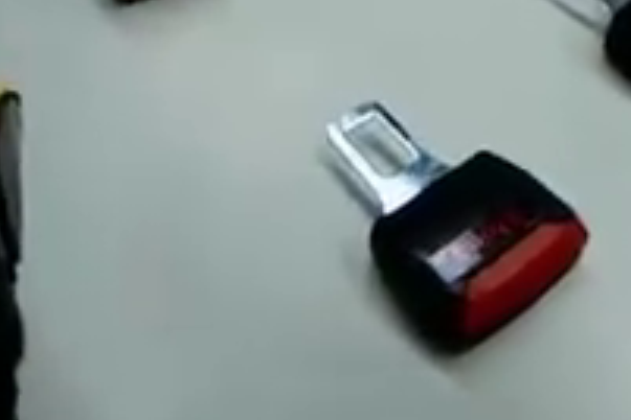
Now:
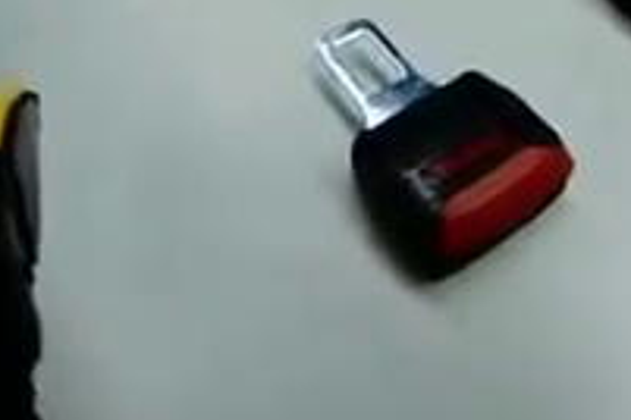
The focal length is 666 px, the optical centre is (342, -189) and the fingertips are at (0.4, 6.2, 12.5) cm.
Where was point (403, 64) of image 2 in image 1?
[414, 146]
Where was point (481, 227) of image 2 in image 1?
[501, 303]
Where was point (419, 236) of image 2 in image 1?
[439, 315]
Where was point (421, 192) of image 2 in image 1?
[441, 274]
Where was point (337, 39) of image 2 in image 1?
[348, 122]
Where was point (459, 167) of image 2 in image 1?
[477, 248]
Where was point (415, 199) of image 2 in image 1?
[436, 280]
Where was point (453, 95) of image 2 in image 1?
[467, 176]
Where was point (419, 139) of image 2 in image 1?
[436, 222]
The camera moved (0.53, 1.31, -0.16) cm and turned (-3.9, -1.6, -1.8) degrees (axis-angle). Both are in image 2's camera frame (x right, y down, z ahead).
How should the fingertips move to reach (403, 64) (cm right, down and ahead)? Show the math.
Same point in image 1: (414, 146)
Lens distortion: too large to triangulate
Depth by eye ≈ 19.9 cm
Right of the camera ≈ 1.9 cm
Down from the camera ≈ 8.0 cm
From the fingertips = (right, down, depth) − fingertips = (1.9, 8.0, 19.9) − (0.4, 6.2, 12.5) = (1.5, 1.8, 7.4) cm
Between the fingers? no
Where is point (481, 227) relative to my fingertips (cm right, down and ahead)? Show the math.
Same point in image 1: (501, 303)
Lens distortion: too large to triangulate
Depth by eye ≈ 14.1 cm
Right of the camera ≈ 3.5 cm
Down from the camera ≈ 10.5 cm
From the fingertips = (right, down, depth) − fingertips = (3.5, 10.5, 14.1) − (0.4, 6.2, 12.5) = (3.1, 4.3, 1.6) cm
Between the fingers? no
